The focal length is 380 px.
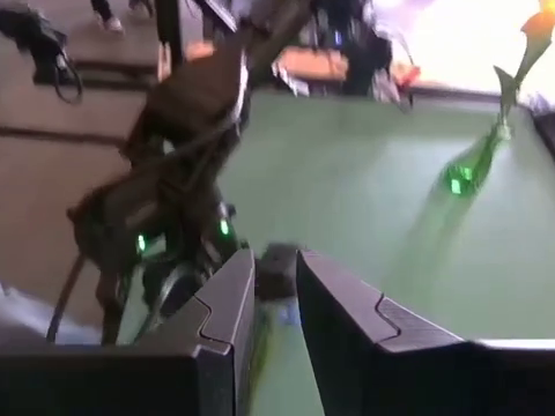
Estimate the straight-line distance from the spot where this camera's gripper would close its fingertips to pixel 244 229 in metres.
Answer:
0.471

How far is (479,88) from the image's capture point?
0.831 m

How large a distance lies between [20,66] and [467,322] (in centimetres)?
260.5

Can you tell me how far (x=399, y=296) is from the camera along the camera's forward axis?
0.541 meters

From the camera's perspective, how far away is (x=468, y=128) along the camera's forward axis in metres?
0.779

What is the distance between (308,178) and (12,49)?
2.501 metres

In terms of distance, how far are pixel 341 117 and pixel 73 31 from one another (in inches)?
91.66

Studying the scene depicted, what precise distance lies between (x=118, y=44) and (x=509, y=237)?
2383mm

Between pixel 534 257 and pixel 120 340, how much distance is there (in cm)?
61.7

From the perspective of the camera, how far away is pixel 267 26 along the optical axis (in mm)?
335

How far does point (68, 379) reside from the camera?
0.105 feet

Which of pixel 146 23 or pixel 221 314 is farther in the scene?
pixel 146 23

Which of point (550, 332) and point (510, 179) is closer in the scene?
point (550, 332)

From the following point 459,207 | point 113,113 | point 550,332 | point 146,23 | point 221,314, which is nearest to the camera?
point 221,314

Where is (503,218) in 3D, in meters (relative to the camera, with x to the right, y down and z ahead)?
(0.373, 0.018, 0.647)

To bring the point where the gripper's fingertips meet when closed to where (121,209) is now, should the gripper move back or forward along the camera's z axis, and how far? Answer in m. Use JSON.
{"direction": "forward", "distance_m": 0.166}

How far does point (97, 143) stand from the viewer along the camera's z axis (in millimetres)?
1822

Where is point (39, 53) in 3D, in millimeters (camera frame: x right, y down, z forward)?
(-448, -292, 668)

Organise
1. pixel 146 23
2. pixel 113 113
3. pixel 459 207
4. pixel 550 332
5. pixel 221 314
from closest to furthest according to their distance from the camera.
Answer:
pixel 221 314, pixel 550 332, pixel 459 207, pixel 113 113, pixel 146 23

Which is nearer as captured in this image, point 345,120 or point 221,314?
point 221,314

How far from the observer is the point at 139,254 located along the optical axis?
0.963 feet

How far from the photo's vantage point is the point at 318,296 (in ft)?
0.291

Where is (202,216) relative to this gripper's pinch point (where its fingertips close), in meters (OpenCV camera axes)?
(-0.068, -0.010, 0.219)

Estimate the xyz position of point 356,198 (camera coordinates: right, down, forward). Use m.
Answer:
(0.131, -0.017, 0.640)

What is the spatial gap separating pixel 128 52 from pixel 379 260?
221.5 centimetres

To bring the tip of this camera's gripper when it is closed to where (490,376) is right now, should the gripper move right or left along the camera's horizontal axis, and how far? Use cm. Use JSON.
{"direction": "right", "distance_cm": 1.9}

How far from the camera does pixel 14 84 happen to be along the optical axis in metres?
2.016
